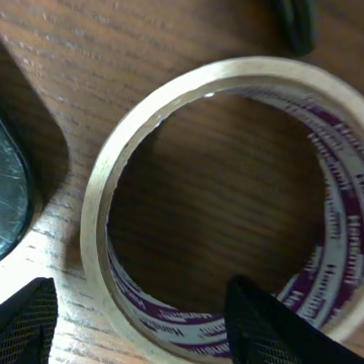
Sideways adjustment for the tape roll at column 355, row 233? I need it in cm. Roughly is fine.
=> right by 7 centimeters
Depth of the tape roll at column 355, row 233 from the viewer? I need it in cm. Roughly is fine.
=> approx. 10 centimeters
